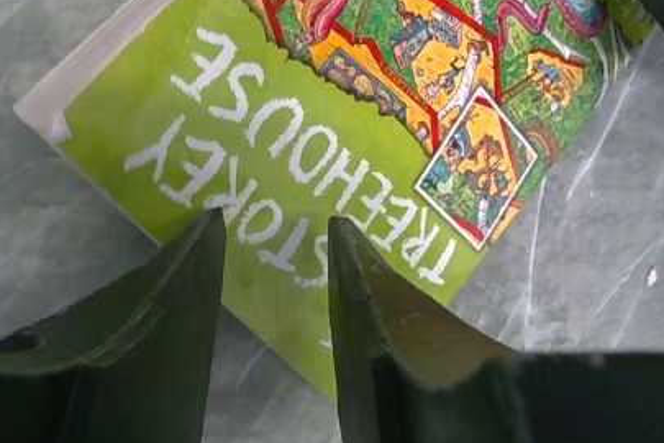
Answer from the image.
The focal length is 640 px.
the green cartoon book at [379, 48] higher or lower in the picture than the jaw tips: higher
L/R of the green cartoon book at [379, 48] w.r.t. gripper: right
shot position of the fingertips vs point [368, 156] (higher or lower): lower
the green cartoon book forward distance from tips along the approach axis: 5 centimetres
